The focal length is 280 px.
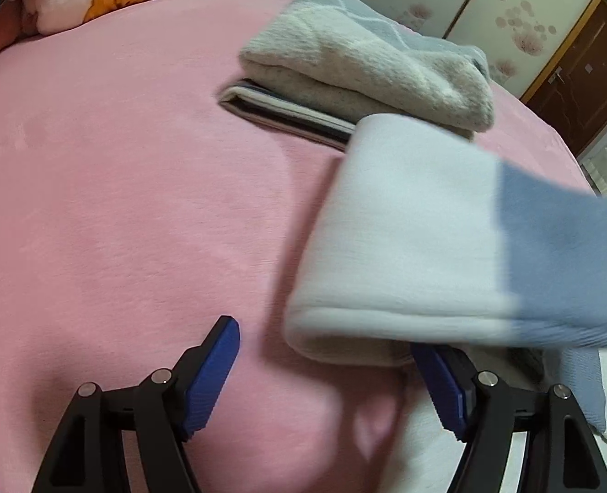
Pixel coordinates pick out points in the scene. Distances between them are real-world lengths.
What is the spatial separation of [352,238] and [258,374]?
7.0 cm

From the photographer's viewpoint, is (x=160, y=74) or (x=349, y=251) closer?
(x=349, y=251)

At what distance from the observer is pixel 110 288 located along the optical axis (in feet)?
0.357

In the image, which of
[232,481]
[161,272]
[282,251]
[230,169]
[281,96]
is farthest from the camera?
[281,96]

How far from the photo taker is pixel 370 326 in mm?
84

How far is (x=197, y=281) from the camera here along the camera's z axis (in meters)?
0.126

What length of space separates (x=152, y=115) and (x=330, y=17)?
6.81 inches

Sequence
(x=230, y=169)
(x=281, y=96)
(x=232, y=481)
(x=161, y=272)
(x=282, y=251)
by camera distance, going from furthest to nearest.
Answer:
1. (x=281, y=96)
2. (x=230, y=169)
3. (x=282, y=251)
4. (x=161, y=272)
5. (x=232, y=481)

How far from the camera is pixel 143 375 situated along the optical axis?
0.095m

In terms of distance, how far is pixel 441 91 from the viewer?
0.173m

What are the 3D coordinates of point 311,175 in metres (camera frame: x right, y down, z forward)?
(0.005, -0.050, 0.194)

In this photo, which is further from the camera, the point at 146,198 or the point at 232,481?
the point at 146,198

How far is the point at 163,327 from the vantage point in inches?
4.30

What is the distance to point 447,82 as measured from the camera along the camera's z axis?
7.00 inches

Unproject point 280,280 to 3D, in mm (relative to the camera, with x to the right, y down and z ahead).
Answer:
(-12, 17, 142)

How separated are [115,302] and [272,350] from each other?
77 millimetres

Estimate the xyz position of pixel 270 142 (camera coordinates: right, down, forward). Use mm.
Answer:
(-26, -80, 204)

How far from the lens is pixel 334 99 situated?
0.680 feet

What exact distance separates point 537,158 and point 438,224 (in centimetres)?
59.9

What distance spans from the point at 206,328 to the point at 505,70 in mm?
2229

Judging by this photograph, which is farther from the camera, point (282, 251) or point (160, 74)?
point (160, 74)

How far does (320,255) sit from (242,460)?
9.1cm

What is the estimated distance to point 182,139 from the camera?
175mm
